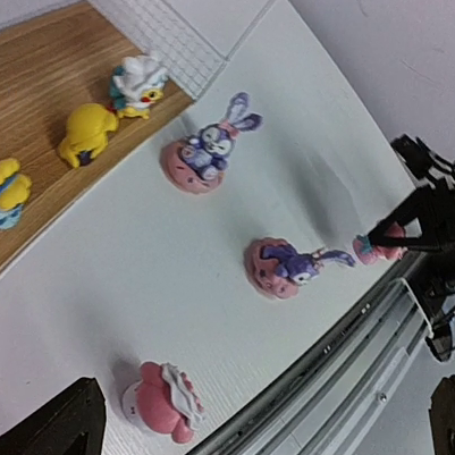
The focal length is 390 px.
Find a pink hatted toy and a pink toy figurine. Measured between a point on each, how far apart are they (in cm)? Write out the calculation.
Pink hatted toy: at (195, 161), depth ≈ 36.0 cm
Pink toy figurine: at (160, 403), depth ≈ 21.3 cm
Gap across the image ≈ 16.5 cm
Depth gap = 36.0 − 21.3 = 14.7 cm
Total distance = √(gap across the image² + depth gap²) = √(16.5² + 14.7²) = 22.1 cm
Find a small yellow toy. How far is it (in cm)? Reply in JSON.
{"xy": [90, 121], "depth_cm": 25.8}
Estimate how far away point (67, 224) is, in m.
0.276
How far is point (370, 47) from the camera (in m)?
0.727
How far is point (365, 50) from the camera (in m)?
0.734
